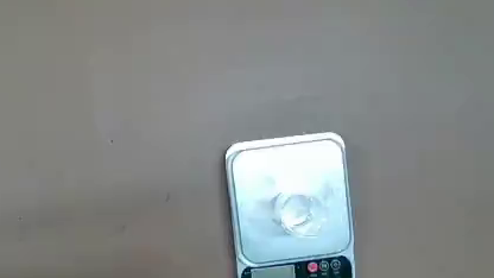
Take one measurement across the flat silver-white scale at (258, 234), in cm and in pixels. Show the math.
Actual span ≈ 14.6 cm
Opposite edges: (232, 224), (351, 212)
Span in pixels = √((351 - 232)² + (224 - 212)²) = 120 px
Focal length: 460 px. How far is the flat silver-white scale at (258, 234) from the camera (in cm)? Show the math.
Depth = focal length · actual span / span in pixels = 460 · 14.6 / 120 = 56.0 cm
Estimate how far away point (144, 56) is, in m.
0.571
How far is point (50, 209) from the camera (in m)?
0.589
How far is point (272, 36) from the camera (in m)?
0.569
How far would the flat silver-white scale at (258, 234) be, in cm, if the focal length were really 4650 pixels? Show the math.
Depth = focal length · actual span / span in pixels = 4650 · 14.6 / 120 = 565.8 cm
